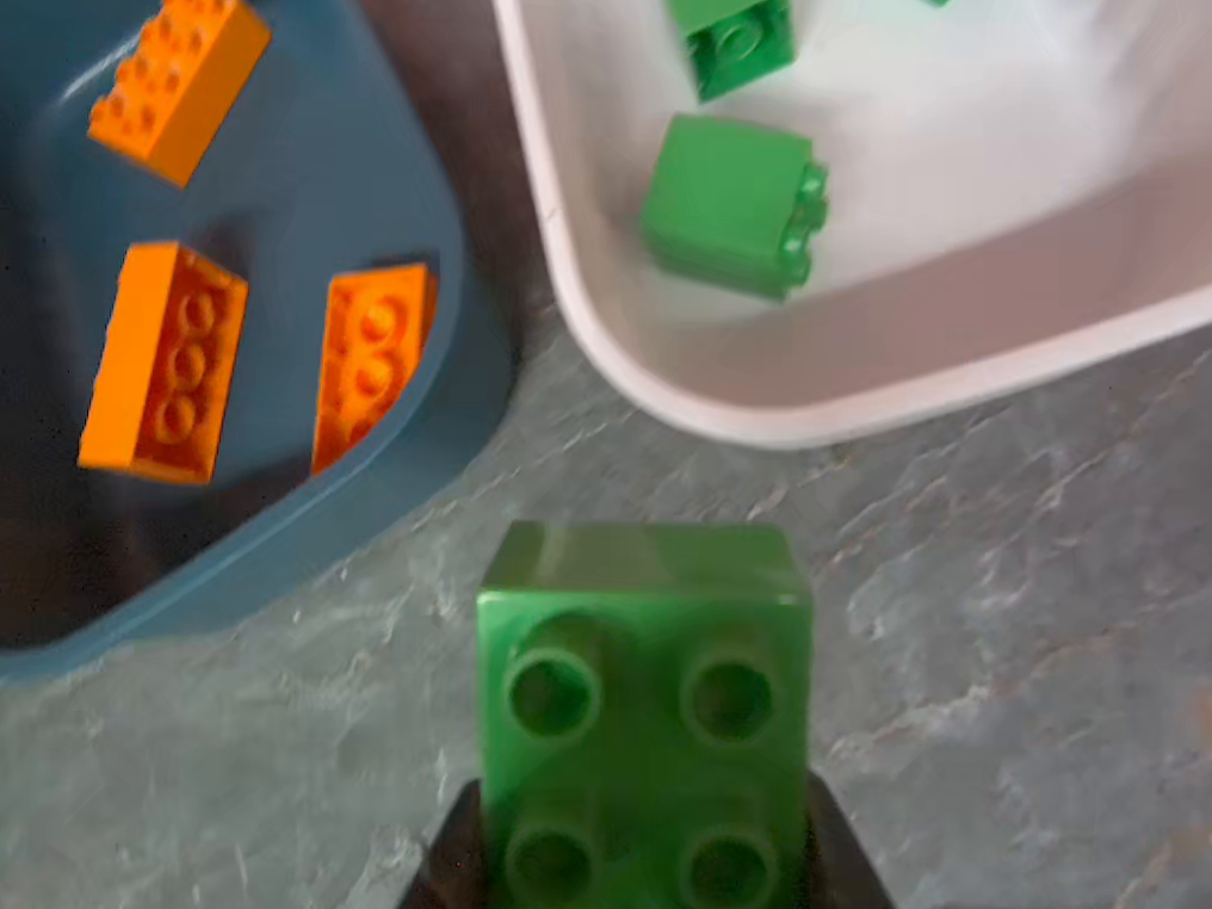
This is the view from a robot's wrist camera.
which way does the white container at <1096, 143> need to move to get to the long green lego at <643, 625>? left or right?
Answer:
left
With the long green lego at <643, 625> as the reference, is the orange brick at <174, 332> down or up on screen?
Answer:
up
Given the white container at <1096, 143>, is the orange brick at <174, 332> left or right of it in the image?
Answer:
left
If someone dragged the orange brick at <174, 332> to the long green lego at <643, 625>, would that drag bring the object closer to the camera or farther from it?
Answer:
closer
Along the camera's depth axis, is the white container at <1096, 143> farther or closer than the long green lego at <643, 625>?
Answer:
farther
